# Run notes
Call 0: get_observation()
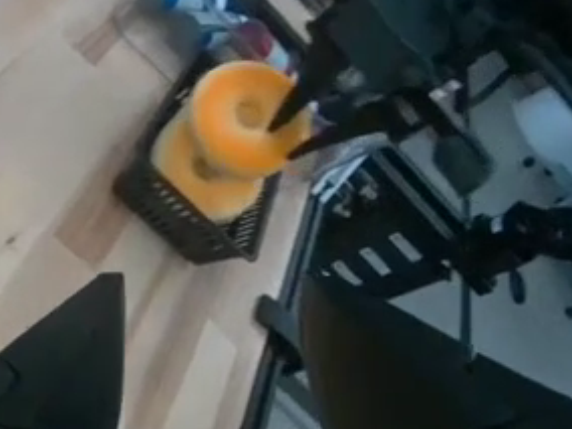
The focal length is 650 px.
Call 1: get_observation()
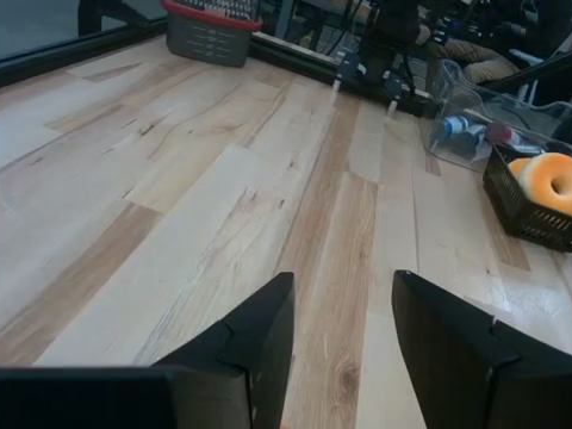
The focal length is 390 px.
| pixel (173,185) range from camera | 0.355 m |
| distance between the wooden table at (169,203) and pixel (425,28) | 0.516 m |
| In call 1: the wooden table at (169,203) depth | 0.334 m |
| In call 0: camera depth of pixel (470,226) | 0.845 m |
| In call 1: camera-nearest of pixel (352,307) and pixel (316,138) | pixel (352,307) |
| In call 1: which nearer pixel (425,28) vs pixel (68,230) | pixel (68,230) |
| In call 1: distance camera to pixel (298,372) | 0.237 m |
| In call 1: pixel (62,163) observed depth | 0.340 m |
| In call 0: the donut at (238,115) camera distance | 0.429 m |
